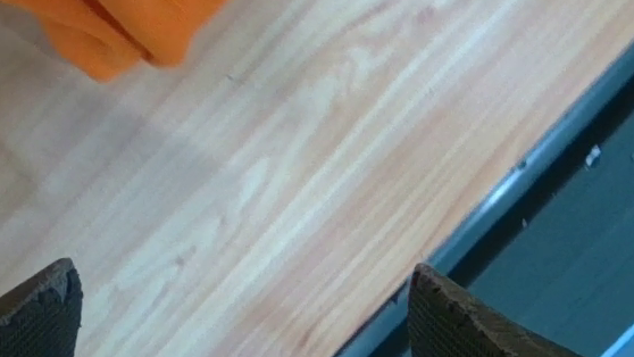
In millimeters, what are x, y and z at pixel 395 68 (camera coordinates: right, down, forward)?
(20, -28, 192)

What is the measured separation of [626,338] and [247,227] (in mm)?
228

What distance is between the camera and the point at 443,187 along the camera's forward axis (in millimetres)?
229

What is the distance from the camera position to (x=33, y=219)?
15.9 centimetres

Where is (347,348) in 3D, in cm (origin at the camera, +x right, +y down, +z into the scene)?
(0.9, 5.7, 25.0)

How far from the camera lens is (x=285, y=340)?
230 mm

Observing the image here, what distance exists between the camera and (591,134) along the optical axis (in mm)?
254

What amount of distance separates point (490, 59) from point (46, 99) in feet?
0.397

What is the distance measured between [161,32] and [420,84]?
0.087 m

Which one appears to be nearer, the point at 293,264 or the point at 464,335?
the point at 464,335

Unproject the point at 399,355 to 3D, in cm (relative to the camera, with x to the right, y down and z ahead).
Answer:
(2.9, 6.3, 26.9)

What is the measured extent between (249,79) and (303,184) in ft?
0.128

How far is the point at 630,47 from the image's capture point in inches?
9.40

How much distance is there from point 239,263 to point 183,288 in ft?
0.055

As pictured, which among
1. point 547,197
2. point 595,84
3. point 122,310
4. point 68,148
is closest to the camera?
point 68,148

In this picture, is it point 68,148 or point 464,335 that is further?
point 68,148

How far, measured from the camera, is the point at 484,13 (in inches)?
7.76

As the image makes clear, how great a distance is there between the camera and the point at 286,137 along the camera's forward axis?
18.5 centimetres

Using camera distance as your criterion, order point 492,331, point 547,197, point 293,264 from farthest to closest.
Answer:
point 547,197 > point 293,264 > point 492,331

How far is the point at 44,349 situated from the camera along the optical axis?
11.6 centimetres

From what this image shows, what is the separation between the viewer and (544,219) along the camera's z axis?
0.266 meters

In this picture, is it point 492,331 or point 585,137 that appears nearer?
point 492,331
